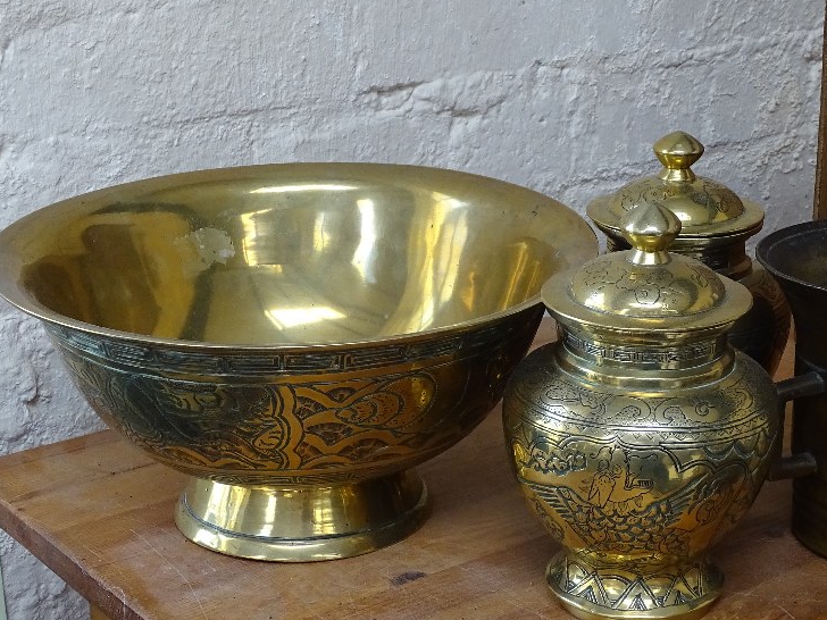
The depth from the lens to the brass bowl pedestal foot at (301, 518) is 36.7 inches.
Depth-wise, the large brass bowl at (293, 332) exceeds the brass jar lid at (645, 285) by 6.4 inches.
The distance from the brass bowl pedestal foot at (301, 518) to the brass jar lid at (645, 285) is 7.3 inches.
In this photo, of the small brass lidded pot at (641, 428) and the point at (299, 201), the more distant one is the point at (299, 201).
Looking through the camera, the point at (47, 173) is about 41.2 inches away.
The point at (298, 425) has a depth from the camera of 34.3 inches.
